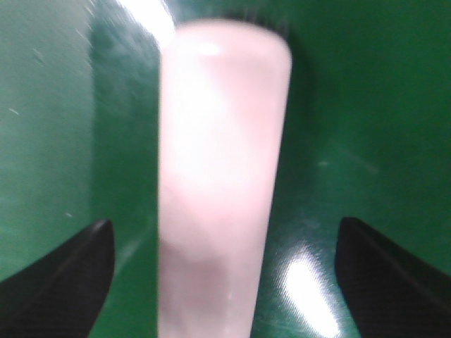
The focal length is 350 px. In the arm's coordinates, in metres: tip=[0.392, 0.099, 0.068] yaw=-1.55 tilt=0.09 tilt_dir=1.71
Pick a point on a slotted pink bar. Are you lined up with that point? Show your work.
Slotted pink bar: at (226, 70)
Going straight down, the gripper lands at: (226, 242)
Error right in the image ≈ -0.001 m
Error up in the image ≈ 0.059 m
Image right, in the arm's axes = (cos(yaw), sin(yaw)) = (cos(-1.55), sin(-1.55)) = (0.021, -1.000)
Image up, in the arm's axes = (-sin(yaw), cos(yaw)) = (1.000, 0.021)
Move = error right × image right + error up × image up = -0.001 × (0.021, -1.000) + 0.059 × (1.000, 0.021) = (0.059, 0.002) m
Goal = tip + move = (0.392, 0.099) + (0.059, 0.002) = (0.451, 0.101) m
Length of the move = √(0.059² + 0.002²) = 0.059 m
Lined up (within 0.02 m)? 0.059 ≥ 0.02, so no
